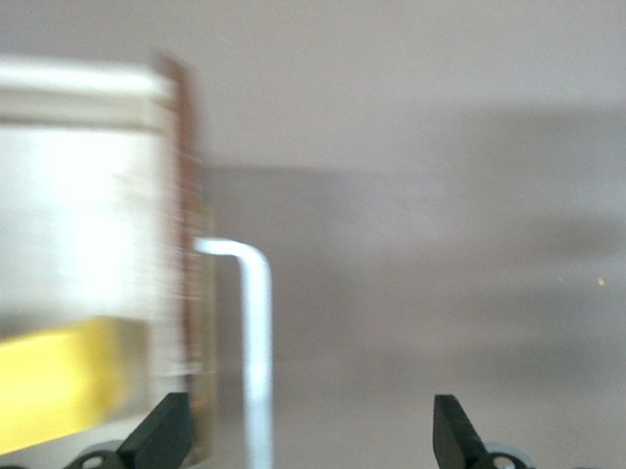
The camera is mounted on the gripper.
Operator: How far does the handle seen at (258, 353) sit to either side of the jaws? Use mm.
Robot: Left 62 mm
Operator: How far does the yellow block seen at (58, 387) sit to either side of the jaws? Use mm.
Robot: Left 134 mm
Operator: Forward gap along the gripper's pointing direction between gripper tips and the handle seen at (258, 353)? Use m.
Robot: 0.205 m
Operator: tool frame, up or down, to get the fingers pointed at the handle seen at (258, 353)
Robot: Down
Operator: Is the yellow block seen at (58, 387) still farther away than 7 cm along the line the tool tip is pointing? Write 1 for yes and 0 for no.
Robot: 0
